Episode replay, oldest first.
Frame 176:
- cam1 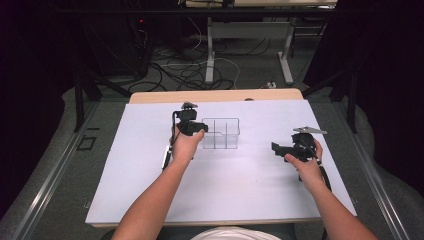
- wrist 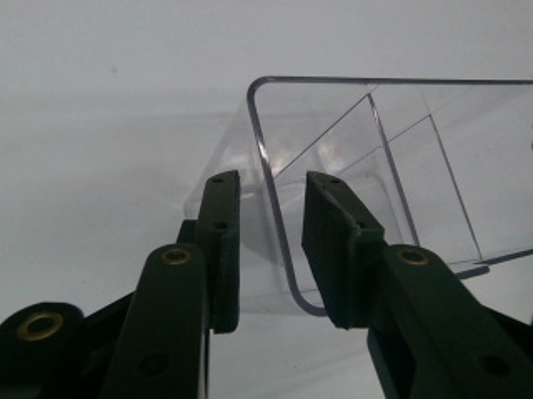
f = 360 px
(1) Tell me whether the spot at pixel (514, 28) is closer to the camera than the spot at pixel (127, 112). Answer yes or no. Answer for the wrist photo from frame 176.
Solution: No
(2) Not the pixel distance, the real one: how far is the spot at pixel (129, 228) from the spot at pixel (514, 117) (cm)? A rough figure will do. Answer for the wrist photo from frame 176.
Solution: 17
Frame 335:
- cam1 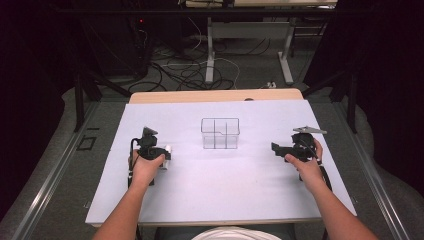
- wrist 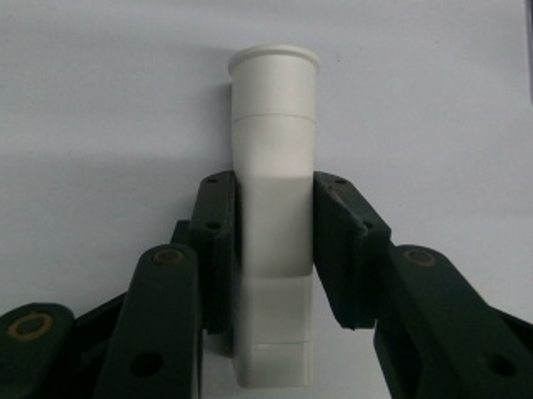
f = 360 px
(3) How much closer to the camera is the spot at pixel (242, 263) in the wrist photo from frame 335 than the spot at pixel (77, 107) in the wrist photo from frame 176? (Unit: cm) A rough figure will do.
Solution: 8
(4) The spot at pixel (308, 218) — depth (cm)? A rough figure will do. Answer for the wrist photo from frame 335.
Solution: 10
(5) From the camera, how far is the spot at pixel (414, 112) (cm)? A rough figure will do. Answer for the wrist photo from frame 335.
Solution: 14
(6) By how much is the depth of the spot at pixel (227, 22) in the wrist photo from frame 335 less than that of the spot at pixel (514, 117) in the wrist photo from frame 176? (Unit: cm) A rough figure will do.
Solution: 3
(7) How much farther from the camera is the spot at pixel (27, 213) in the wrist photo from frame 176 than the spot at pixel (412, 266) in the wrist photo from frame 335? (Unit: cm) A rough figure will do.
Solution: 8
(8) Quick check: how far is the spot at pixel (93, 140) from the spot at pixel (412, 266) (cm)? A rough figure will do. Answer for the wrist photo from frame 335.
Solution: 9
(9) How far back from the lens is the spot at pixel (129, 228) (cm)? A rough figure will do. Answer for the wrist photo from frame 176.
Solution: 17
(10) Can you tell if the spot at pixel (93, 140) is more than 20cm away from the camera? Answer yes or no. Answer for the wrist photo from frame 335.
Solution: No
